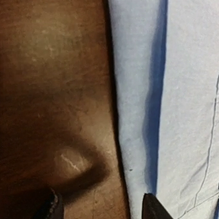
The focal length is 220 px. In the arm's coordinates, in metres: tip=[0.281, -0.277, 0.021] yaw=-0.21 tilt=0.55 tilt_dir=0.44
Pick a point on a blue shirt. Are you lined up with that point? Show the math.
Blue shirt: pixel (211, 59)
Where the gripper would land: (92, 191)
Error right in the image ≈ 0.069 m
Error up in the image ≈ 0.068 m
Image right, in the arm's axes = (cos(yaw), sin(yaw)) = (cos(-0.21), sin(-0.21)) = (0.978, -0.208)
Image up, in the arm's axes = (-sin(yaw), cos(yaw)) = (0.208, 0.978)
Move = error right × image right + error up × image up = 0.069 × (0.978, -0.208) + 0.068 × (0.208, 0.978) = (0.082, 0.052) m
Goal = tip + move = (0.281, -0.277) + (0.082, 0.052) = (0.363, -0.225) m
Distance to move = √(0.082² + 0.052²) = 0.097 m
Lined up (within 0.02 m)? 0.097 ≥ 0.02, so no
